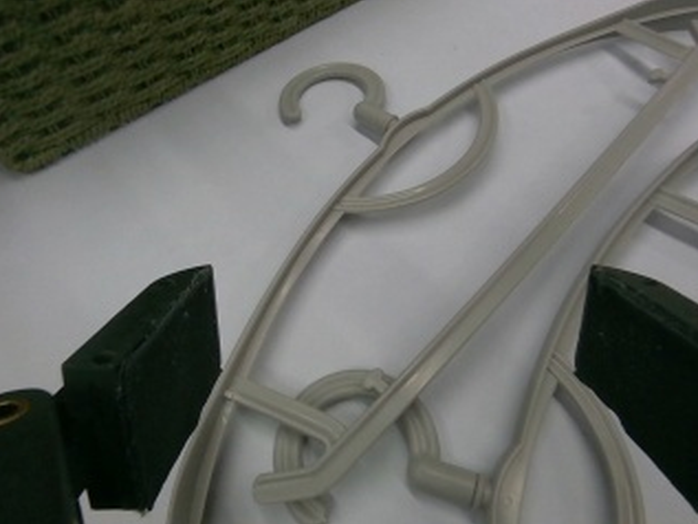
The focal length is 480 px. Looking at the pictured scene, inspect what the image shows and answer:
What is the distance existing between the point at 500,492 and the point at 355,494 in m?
0.05

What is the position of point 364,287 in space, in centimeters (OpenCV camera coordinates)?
(0.7, 1.2, 22.5)

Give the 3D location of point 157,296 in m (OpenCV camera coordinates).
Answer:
(-0.034, 0.006, 0.085)

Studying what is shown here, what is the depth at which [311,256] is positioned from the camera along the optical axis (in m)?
0.23

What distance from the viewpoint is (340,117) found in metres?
0.28

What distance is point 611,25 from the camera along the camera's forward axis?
288 mm

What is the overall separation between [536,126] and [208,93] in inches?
7.95

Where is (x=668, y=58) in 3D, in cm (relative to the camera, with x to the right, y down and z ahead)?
(19.7, -12.6, 28.9)

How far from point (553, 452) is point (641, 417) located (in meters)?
0.12

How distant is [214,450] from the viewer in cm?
18.6

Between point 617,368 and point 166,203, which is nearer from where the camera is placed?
point 617,368

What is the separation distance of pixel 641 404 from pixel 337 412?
0.13 meters

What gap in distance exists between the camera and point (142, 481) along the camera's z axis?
0.07m

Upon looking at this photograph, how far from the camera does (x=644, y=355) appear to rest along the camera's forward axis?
0.257 ft

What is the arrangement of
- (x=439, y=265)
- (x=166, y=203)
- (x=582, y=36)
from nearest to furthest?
(x=439, y=265) < (x=166, y=203) < (x=582, y=36)

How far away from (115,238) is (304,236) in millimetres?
104

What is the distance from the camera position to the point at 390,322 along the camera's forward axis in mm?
215

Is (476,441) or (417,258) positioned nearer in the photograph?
(476,441)

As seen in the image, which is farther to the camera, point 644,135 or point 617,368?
point 644,135

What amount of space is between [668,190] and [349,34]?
220mm

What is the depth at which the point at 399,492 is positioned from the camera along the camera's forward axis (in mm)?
179

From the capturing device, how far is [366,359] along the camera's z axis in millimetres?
207

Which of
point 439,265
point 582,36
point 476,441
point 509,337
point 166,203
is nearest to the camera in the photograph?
point 476,441
